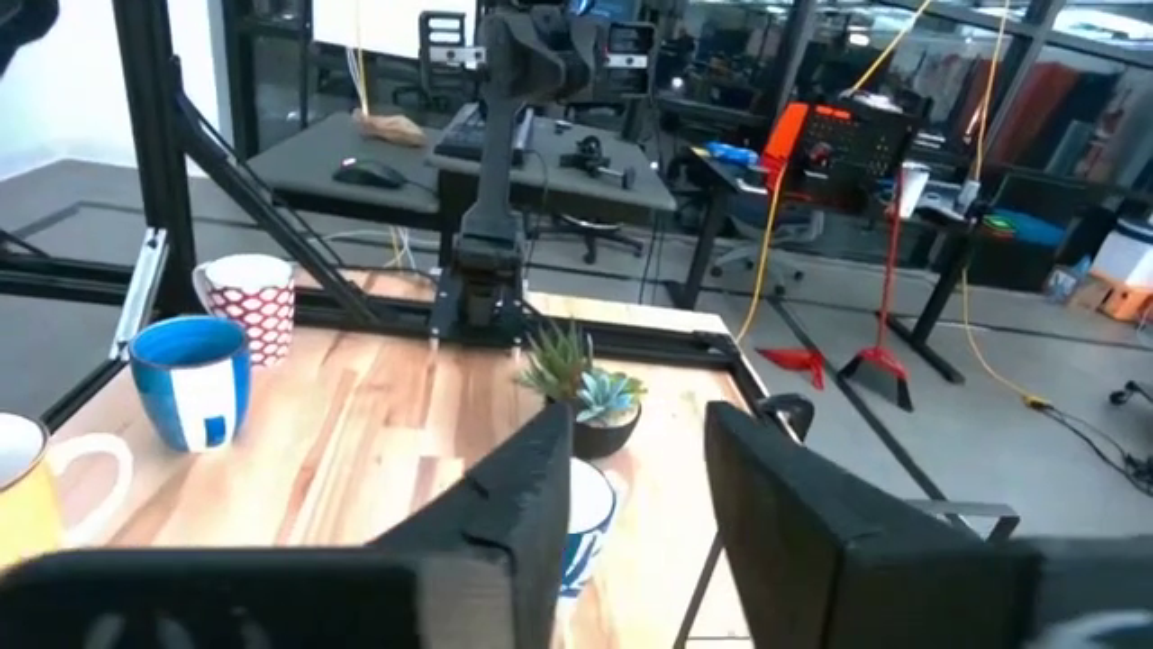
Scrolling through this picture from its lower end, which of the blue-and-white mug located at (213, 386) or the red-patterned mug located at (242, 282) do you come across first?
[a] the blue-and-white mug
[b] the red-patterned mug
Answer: [a] the blue-and-white mug
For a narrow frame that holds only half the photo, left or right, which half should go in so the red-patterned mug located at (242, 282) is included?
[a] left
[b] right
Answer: [a] left
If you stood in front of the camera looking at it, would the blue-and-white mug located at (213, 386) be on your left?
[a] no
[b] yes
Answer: [a] no
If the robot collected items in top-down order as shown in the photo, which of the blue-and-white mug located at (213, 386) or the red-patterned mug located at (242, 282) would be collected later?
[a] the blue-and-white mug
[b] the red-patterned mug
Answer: [a] the blue-and-white mug
